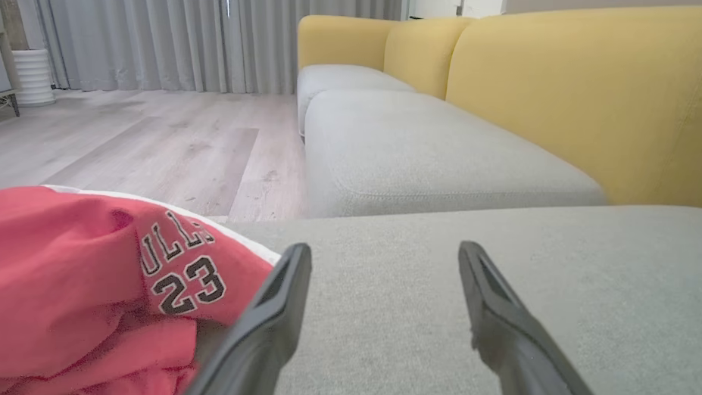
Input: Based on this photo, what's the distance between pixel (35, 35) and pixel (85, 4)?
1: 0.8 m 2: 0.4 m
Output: 2
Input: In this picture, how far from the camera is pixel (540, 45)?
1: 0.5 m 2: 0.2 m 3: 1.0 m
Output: 3
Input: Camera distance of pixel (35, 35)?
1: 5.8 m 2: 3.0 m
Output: 2
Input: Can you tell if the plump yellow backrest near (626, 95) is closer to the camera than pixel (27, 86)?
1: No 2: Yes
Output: 2
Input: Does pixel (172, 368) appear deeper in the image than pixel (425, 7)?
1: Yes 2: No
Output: 2
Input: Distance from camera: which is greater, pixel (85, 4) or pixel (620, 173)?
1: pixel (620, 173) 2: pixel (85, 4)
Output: 2
